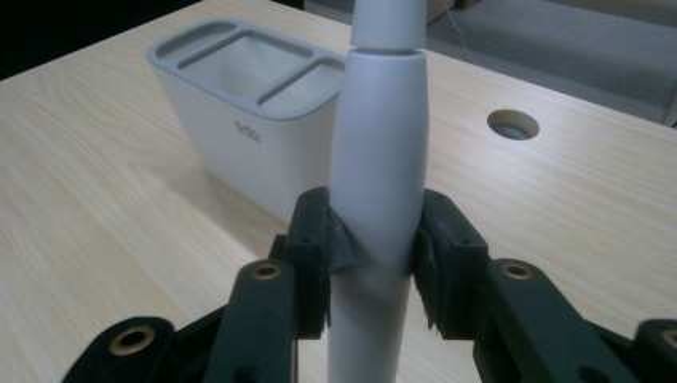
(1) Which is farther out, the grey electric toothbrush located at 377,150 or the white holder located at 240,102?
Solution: The white holder.
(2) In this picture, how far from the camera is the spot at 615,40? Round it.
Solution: 180 cm.
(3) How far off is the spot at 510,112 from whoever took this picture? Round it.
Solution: 37 cm.
